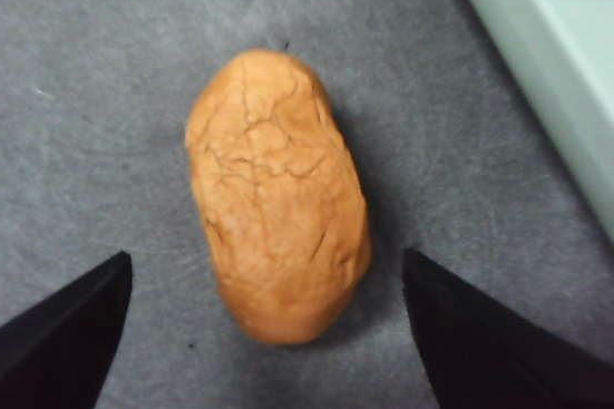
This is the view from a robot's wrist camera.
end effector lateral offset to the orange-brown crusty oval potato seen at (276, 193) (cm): right: 0.2
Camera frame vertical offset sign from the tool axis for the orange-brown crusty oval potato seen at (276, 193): up
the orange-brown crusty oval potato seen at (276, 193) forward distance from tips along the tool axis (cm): 2.0
